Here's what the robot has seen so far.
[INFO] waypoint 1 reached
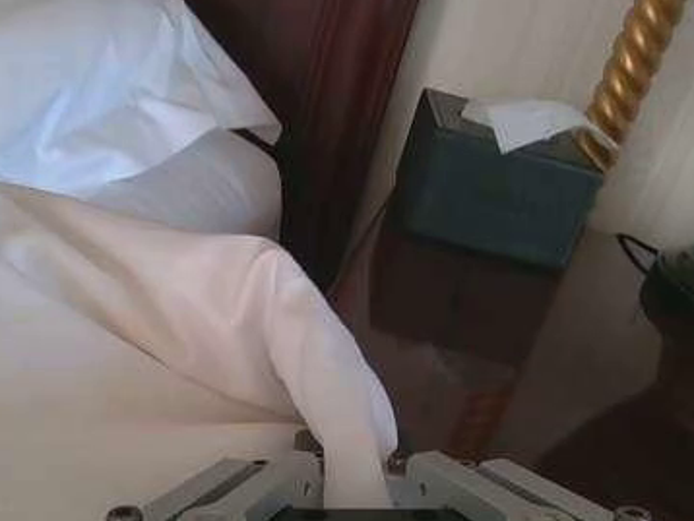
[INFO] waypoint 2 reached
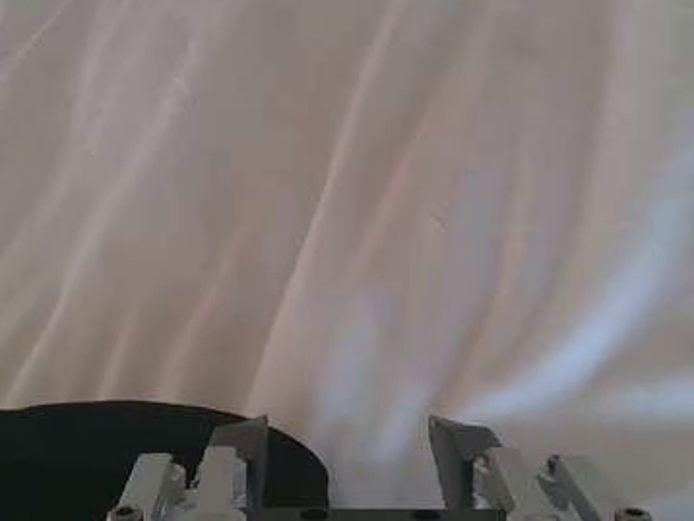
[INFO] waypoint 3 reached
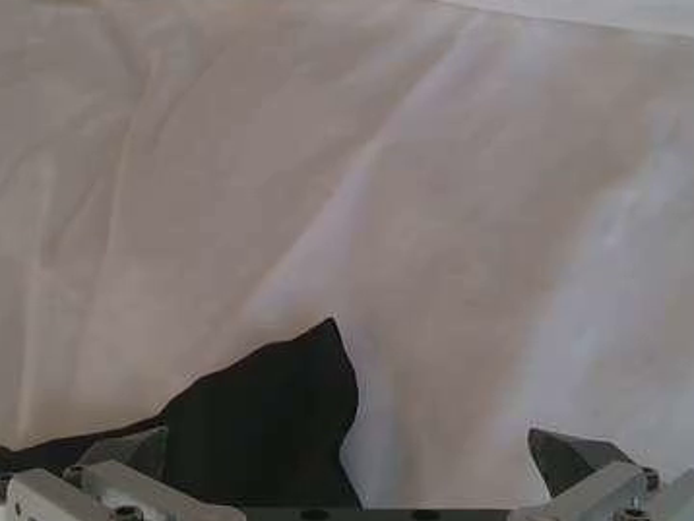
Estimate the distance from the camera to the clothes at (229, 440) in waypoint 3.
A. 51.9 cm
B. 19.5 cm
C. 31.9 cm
C
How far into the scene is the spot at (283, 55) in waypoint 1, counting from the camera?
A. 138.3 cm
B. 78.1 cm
B
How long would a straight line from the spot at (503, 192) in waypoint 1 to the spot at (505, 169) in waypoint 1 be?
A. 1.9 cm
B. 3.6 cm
A
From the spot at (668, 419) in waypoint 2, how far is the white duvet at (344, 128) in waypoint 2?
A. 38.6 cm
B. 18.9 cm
B
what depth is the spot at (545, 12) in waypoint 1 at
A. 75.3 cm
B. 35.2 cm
A
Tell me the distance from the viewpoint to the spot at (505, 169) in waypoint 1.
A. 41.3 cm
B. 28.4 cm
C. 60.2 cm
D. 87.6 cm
C
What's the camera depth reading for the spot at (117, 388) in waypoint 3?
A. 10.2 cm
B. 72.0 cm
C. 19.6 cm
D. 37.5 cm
D
